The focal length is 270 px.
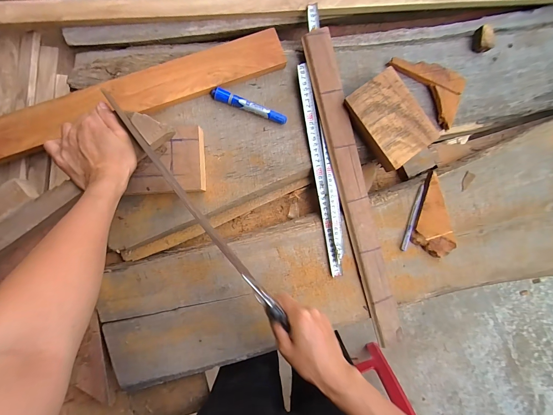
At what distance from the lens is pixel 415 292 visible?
53.6cm

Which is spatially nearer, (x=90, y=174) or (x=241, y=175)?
(x=90, y=174)

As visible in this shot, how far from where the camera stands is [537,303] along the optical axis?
123.0 centimetres

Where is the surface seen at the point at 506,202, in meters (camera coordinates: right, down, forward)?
(0.460, -0.010, 0.550)

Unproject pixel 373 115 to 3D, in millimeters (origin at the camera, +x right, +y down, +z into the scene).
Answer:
(167, -159, 476)

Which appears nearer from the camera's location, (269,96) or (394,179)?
(269,96)

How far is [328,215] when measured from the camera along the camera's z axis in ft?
1.66

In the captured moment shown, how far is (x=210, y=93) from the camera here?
1.592 ft

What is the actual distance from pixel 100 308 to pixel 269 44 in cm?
54.2

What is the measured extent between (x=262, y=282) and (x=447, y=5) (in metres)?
0.64

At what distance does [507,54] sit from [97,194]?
745mm

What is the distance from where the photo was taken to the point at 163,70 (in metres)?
0.46

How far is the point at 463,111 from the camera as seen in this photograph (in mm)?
535

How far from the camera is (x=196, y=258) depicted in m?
0.49

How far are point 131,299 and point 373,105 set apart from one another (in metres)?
0.54

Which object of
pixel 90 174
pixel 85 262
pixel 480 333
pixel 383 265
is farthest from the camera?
pixel 480 333

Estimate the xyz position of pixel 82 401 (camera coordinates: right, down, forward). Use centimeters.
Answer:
(-36.0, 35.9, 50.8)

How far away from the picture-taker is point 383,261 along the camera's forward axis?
1.700ft

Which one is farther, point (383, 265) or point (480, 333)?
point (480, 333)

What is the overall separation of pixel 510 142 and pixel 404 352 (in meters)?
1.02

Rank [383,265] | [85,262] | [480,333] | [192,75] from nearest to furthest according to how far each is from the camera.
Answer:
[85,262], [192,75], [383,265], [480,333]

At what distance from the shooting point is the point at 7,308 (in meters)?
0.19

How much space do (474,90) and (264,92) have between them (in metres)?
0.41
